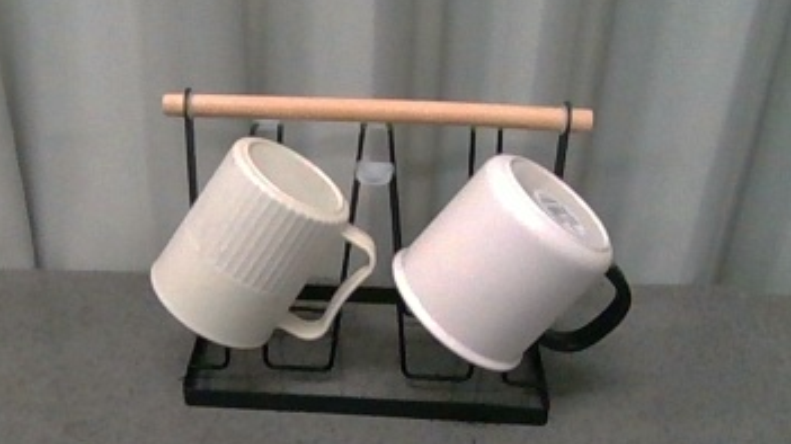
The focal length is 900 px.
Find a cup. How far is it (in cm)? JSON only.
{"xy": [267, 224], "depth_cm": 48.7}
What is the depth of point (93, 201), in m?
0.695
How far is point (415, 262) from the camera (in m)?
0.507
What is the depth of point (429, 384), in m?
0.577
